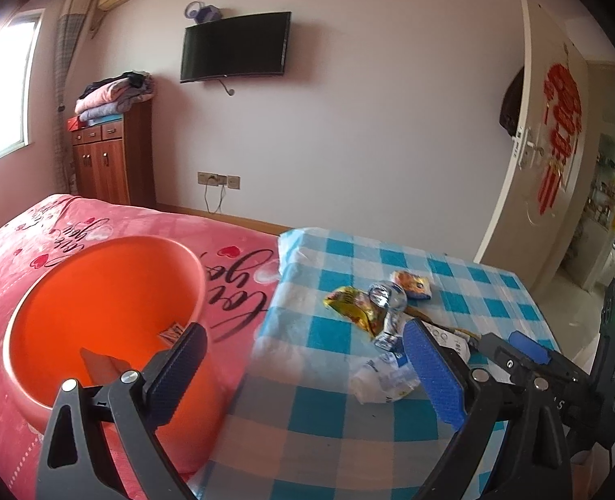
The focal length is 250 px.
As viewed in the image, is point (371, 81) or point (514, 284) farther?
point (371, 81)

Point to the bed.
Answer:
(32, 248)

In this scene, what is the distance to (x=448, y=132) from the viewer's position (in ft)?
3.81

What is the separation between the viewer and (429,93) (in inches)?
42.31

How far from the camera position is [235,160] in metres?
1.52

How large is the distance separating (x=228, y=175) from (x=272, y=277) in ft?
4.16

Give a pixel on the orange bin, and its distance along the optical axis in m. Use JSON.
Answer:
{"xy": [105, 313], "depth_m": 0.221}

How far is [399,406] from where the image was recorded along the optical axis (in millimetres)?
230

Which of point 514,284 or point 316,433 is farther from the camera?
point 514,284

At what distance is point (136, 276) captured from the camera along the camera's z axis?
9.35 inches

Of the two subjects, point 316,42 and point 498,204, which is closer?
point 498,204

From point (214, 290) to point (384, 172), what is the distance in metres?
1.23

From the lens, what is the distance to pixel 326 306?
35.7 centimetres

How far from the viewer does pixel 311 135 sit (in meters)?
1.36

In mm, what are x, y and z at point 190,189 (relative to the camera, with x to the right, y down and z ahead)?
(-884, -462, 1699)

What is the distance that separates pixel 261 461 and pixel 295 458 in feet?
0.11

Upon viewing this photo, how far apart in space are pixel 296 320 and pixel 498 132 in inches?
63.21

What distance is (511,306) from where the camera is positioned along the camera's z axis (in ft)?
1.28

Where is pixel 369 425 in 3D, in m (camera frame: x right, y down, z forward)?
(0.066, 0.185, 0.209)
